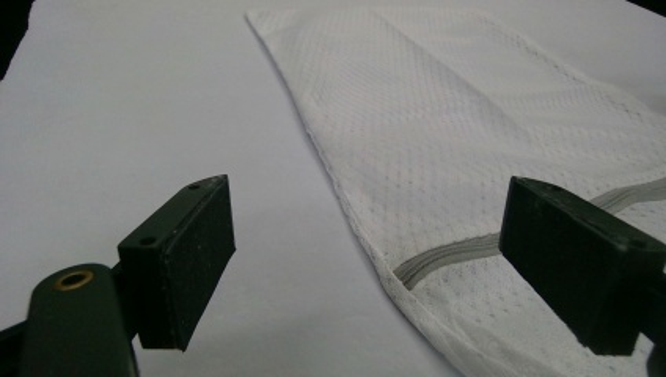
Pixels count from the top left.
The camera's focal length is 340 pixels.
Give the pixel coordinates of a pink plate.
I can't answer that: there isn't a pink plate in the photo.

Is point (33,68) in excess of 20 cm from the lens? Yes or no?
Yes

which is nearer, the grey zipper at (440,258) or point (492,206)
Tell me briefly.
Pretty sure it's the grey zipper at (440,258).

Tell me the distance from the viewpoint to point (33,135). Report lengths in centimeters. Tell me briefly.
It's about 19.3 cm away.

